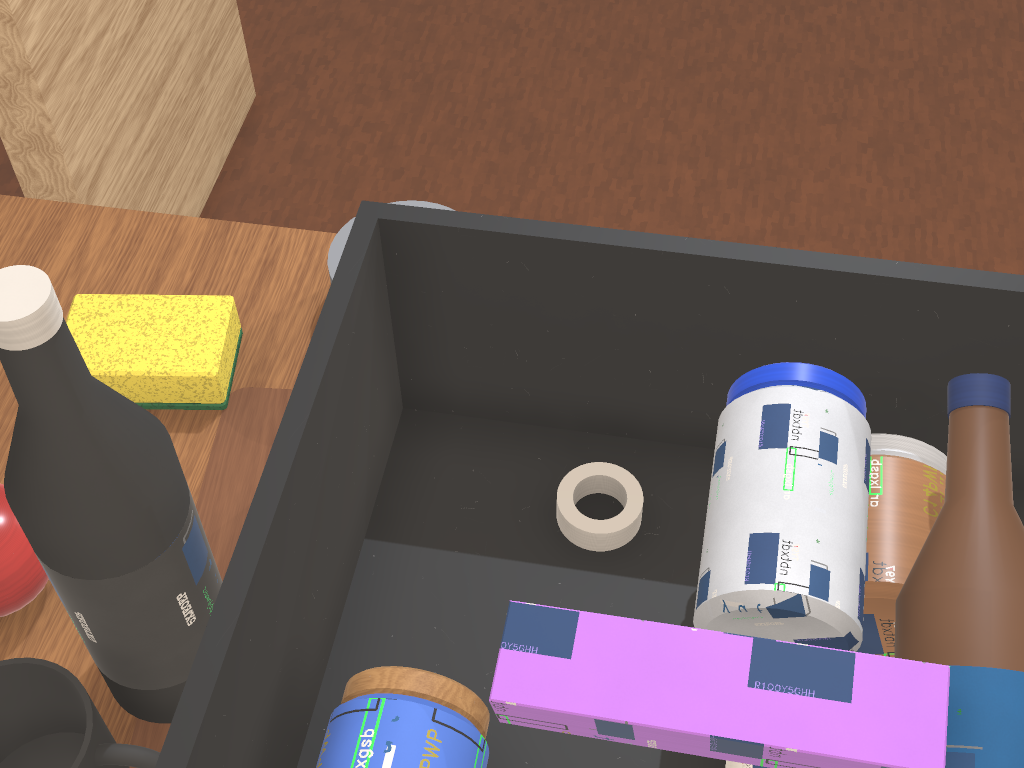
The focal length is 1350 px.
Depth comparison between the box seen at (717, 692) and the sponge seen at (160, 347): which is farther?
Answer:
The sponge, by depth.
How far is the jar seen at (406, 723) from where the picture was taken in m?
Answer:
I'd estimate 0.640 metres.
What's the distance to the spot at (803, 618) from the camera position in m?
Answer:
The depth is 0.616 metres.
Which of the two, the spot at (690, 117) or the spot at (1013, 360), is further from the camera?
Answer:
Looks like the spot at (690, 117).
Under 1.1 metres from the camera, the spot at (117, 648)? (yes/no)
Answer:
yes
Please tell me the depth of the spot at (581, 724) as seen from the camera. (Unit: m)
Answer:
Depth: 0.593 metres.
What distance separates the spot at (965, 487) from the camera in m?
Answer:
Around 0.652 metres.
